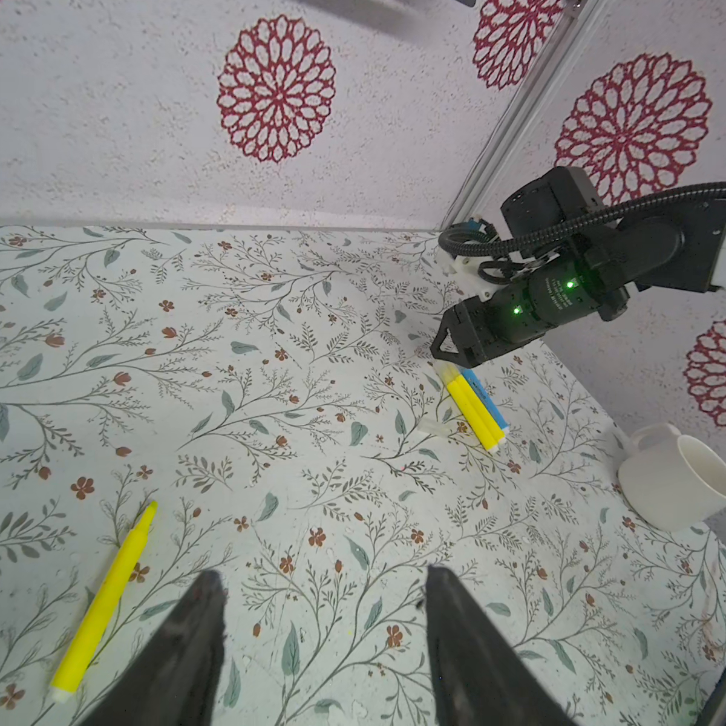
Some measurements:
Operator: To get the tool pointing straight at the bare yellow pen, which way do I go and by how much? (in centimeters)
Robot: 15.5 to the left and 16.9 down
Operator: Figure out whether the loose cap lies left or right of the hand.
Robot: right
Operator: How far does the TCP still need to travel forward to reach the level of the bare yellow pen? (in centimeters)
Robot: 11.4
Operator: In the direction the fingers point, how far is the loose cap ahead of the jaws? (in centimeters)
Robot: 33.7
